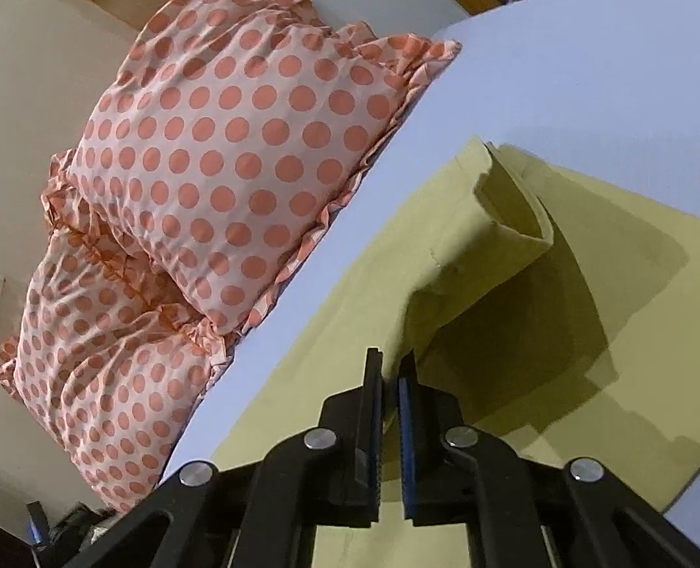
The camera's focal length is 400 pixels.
(1) If I'm looking through this camera, how far away is the surface at x=298, y=502?
Options: 109 millimeters | 22 millimeters | 38 millimeters | 64 millimeters
Solution: 64 millimeters
(2) Has the surface at x=590, y=186 got more than 91 millimeters of space between it and the camera?
Options: No | Yes
Solution: Yes
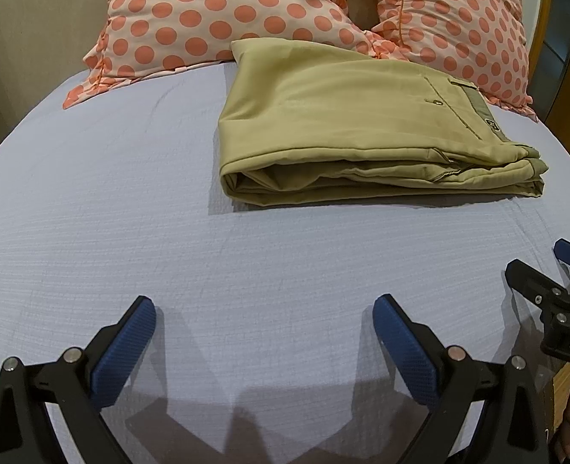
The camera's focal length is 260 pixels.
(3) If I'm looking through this camera, how far away is the surface at x=359, y=289?
Options: 121 millimeters | 80 millimeters
Solution: 121 millimeters
(4) Has the surface at x=242, y=4 got more than 500 millimeters of space between it and the camera?
Options: Yes | No
Solution: No
